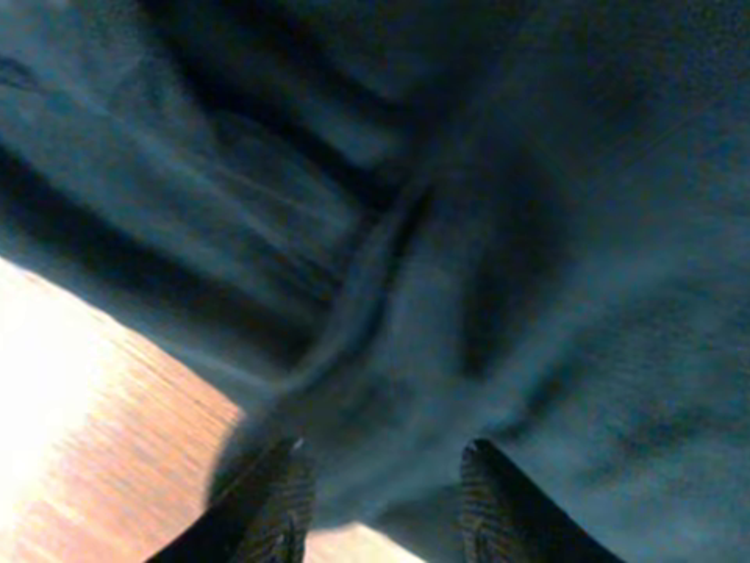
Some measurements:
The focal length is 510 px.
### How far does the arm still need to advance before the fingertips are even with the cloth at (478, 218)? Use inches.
2 in.

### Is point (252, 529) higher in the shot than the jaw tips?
No.

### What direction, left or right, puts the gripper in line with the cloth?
Right.

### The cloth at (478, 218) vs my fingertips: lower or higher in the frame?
Higher.

